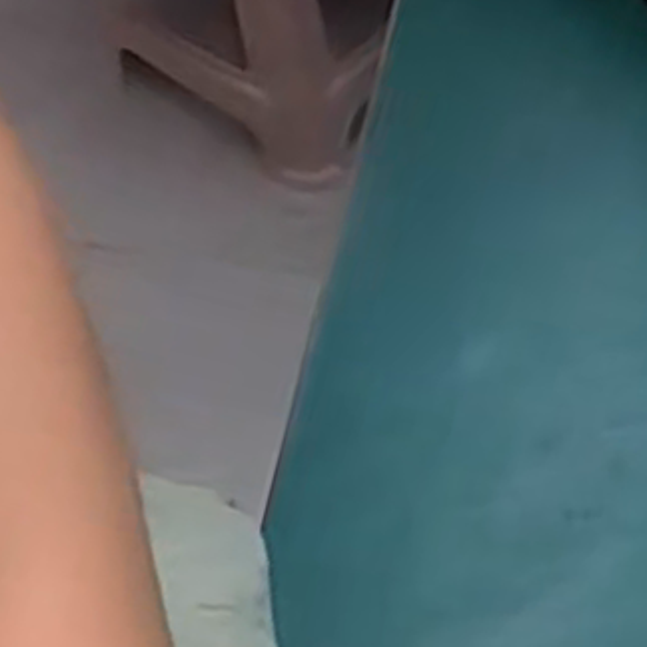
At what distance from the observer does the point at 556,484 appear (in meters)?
0.531

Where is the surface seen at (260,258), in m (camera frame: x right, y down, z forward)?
(-0.072, -0.076, 1.522)

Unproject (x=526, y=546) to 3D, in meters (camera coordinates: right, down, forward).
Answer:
(0.081, 0.089, 0.518)

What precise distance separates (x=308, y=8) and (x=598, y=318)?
87.3 cm

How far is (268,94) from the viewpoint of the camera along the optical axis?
1490 millimetres

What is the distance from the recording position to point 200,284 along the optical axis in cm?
158.0

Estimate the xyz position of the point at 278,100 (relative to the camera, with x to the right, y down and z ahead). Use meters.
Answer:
(-0.050, -0.254, 1.485)

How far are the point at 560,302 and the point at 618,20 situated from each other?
0.557 ft

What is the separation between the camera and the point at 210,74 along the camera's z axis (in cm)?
152.0

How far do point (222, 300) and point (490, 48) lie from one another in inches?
36.75

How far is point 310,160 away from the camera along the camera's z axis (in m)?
1.523

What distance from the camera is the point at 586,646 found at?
0.493 meters

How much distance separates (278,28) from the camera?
141.3 cm

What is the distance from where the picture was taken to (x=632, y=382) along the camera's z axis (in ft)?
1.809

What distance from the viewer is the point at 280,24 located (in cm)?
140.7

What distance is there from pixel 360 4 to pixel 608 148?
1.218 metres

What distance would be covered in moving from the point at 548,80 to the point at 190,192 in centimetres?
101.1

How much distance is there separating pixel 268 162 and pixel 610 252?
1004 millimetres
